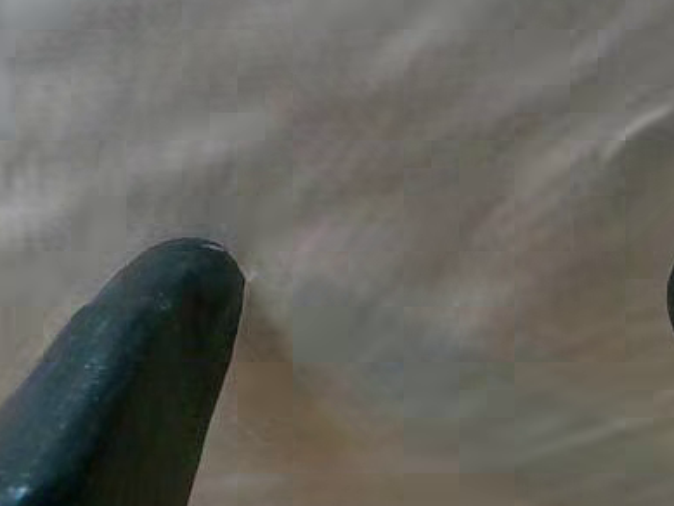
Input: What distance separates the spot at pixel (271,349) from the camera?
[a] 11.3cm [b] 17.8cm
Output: a
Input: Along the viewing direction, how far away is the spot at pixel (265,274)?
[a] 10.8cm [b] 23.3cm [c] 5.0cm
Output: a
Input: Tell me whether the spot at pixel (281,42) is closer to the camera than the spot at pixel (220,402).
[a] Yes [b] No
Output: a
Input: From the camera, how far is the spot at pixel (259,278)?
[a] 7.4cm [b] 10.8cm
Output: b
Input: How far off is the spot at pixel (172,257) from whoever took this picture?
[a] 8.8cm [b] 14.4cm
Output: a
